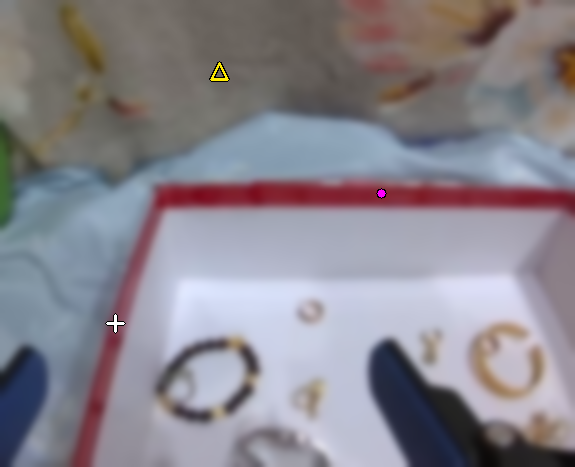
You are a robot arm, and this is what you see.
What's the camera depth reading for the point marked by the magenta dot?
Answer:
29.0 cm
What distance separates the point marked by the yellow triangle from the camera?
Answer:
35.9 cm
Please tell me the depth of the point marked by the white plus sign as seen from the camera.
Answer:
19.3 cm
